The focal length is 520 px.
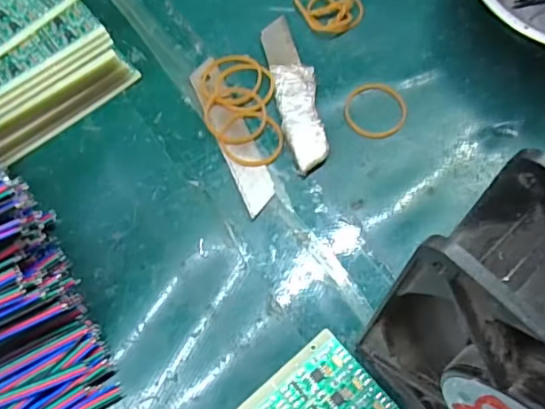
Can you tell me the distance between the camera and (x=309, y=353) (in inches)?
8.72

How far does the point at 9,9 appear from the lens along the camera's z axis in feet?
0.892

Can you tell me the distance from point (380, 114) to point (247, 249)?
4.02 inches

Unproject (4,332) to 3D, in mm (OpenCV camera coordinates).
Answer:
(-107, 51, 204)

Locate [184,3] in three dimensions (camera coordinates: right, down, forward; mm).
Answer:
(-53, -122, 312)

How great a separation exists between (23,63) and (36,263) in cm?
11.4

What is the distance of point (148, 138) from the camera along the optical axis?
27.2 centimetres

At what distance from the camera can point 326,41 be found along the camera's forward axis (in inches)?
11.63

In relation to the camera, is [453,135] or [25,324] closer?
[25,324]

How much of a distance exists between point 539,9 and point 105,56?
245 millimetres

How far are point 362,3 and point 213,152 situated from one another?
13.0cm

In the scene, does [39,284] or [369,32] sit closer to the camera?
[39,284]

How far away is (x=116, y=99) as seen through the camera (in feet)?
0.928

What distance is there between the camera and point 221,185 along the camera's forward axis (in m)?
0.258

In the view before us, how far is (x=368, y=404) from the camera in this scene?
211 mm

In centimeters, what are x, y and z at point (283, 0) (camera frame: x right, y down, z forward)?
(0.6, -12.2, 30.8)

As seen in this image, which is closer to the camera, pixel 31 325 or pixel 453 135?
pixel 31 325

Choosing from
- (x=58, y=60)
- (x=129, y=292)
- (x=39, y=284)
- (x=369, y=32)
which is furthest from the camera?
(x=369, y=32)

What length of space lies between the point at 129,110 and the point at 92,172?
1.60 inches

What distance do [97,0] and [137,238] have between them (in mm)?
159

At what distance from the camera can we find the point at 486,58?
28.8 centimetres

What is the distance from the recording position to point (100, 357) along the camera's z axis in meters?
0.221

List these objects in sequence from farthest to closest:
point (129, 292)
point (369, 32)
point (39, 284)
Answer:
point (369, 32), point (129, 292), point (39, 284)
